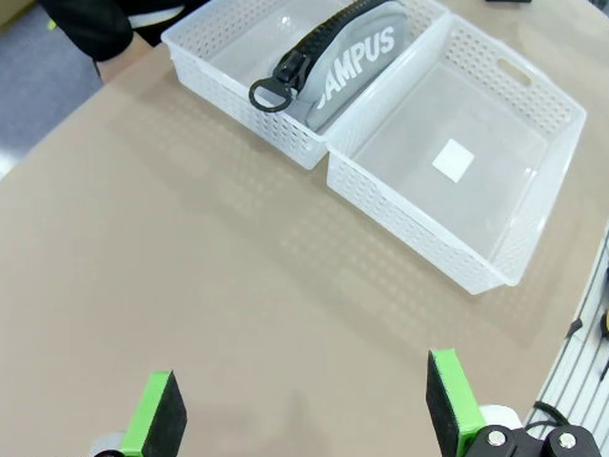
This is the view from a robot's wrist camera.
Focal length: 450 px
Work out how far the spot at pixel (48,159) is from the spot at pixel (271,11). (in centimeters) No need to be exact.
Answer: 34 cm
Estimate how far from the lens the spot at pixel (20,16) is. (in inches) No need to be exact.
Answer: 68 in
